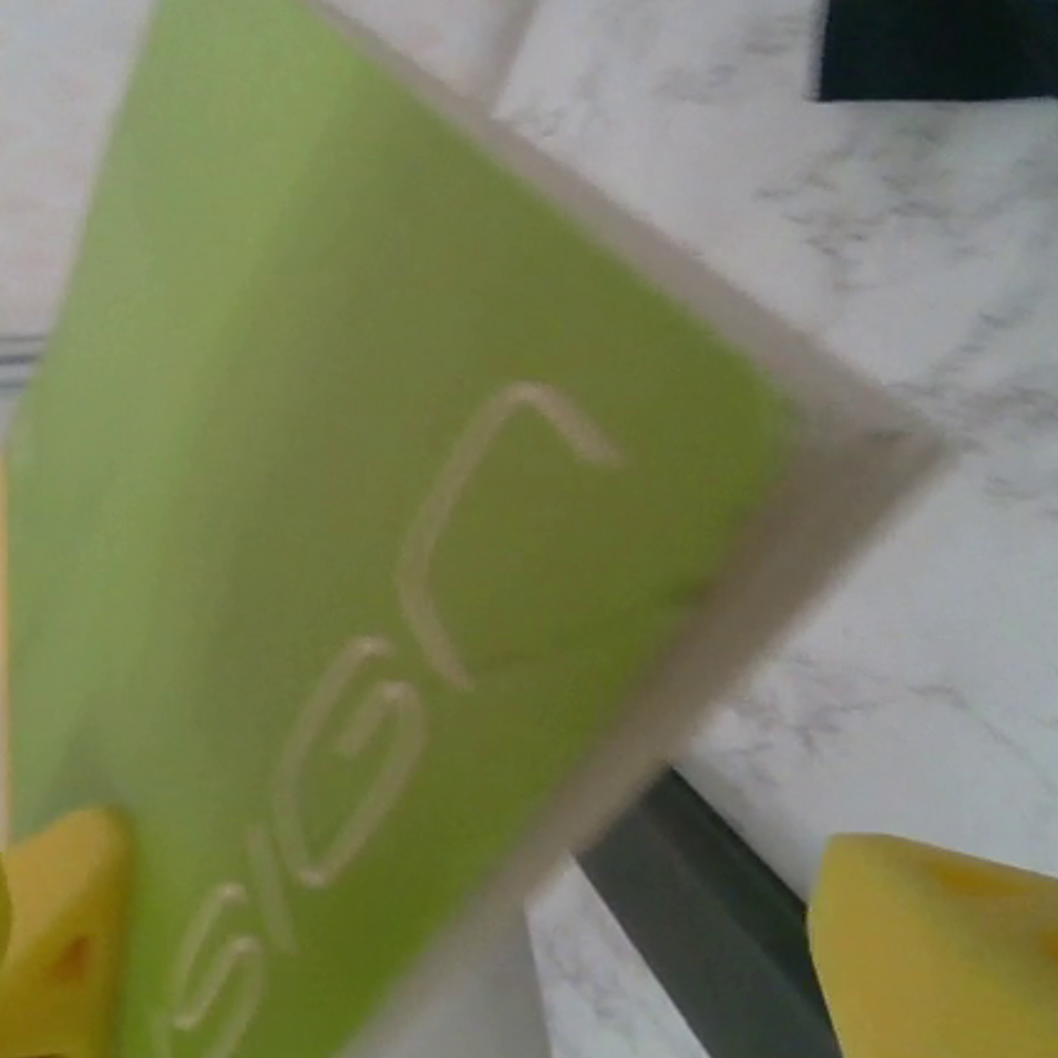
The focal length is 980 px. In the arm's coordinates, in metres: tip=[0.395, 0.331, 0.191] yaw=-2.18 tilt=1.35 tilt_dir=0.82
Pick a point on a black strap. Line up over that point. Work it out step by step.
Black strap: pixel (915, 36)
Spot straight below the gripper: (409, 874)
Error right in the image: about -0.139 m (as if seen from straight overhead; perspective puts the point's pixel right of the landing spot)
Error up in the image: about 0.096 m
Image right, in the arm's axes = (cos(yaw), sin(yaw)) = (cos(-2.18), sin(-2.18)) = (-0.572, -0.820)
Image up, in the arm's axes = (-sin(yaw), cos(yaw)) = (0.820, -0.572)
Move = error right * image right + error up * image up = -0.139 * (-0.572, -0.820) + 0.096 * (0.820, -0.572) = (0.158, 0.059) m
New position = tip + move = (0.395, 0.331) + (0.158, 0.059) = (0.553, 0.390) m
Distance to move = sqrt(0.158^2 + 0.059^2) = 0.169 m
Already lined up (within 0.02 m)? 0.169 >= 0.02, so no
